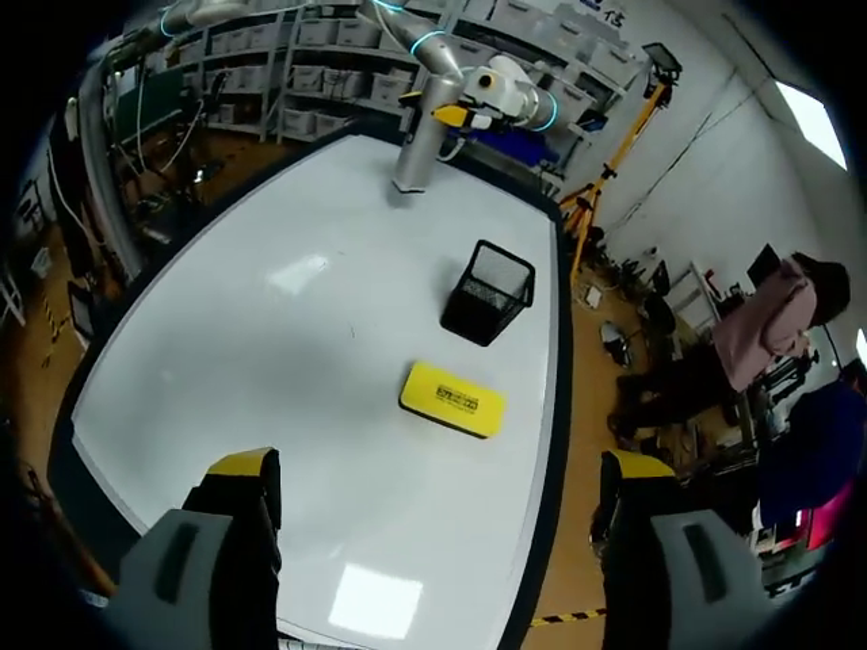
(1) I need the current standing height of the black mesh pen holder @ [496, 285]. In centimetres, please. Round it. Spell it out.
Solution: ten centimetres
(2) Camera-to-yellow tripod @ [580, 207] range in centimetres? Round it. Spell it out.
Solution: one hundred fifty-seven centimetres
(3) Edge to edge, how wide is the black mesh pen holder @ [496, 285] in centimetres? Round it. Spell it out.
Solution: seven centimetres
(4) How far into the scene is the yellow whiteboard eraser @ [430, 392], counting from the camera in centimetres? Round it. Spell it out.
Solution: twenty-nine centimetres
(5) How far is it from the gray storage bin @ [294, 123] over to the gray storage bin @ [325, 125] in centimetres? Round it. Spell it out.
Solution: thirty-three centimetres
